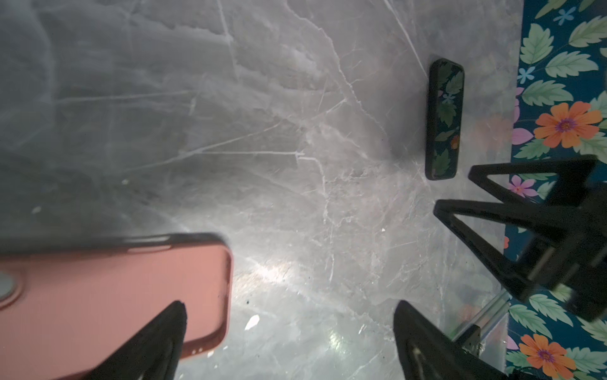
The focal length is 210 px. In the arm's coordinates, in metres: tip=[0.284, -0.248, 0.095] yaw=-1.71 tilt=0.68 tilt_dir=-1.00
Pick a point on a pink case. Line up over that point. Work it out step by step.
Pink case: pixel (114, 289)
Going straight down, the gripper lands at: (234, 260)
Offset right in the picture ≈ -0.072 m
Offset up in the picture ≈ -0.005 m
Picture right, in the arm's axes = (cos(yaw), sin(yaw)) = (cos(-1.71), sin(-1.71)) = (-0.139, -0.990)
Picture up, in the arm's axes = (-sin(yaw), cos(yaw)) = (0.990, -0.139)
Move = offset right * picture right + offset up * picture up = -0.072 * (-0.139, -0.990) + (-0.005) * (0.990, -0.139) = (0.005, 0.072) m
Target = tip + move = (0.284, -0.248) + (0.005, 0.072) = (0.289, -0.176) m
Length of the move = sqrt(0.005^2 + 0.072^2) = 0.072 m
Lined up to begin with (within 0.02 m)? 0.072 >= 0.02, so no
